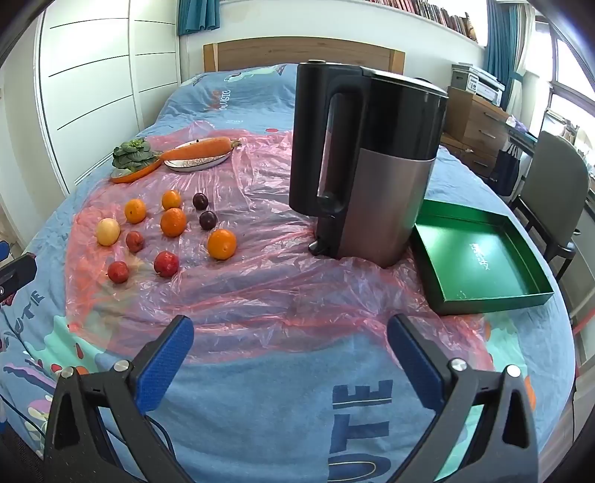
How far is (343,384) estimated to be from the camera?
181 mm

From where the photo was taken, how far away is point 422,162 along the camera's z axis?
0.19 m

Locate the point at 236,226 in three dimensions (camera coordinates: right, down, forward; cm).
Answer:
(-7.9, -3.3, 32.9)

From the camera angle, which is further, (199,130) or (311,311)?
(199,130)

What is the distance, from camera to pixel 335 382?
0.18 metres

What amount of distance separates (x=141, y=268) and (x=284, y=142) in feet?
1.53

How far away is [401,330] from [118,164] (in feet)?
2.23

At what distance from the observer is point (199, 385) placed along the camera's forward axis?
0.17 metres

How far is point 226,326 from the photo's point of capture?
0.733ft

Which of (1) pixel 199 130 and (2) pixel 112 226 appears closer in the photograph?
(2) pixel 112 226

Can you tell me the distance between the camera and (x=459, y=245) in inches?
12.27

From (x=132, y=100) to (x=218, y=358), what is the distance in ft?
5.16

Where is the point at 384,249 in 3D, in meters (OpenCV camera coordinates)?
(0.117, 0.000, 0.269)

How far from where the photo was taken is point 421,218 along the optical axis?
361 mm

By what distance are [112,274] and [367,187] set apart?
0.34 metres

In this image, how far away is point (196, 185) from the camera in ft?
1.35

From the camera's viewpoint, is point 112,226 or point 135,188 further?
point 135,188

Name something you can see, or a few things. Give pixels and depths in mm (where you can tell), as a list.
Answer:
- chair (558,193)
- empty green tray (483,260): 287 mm
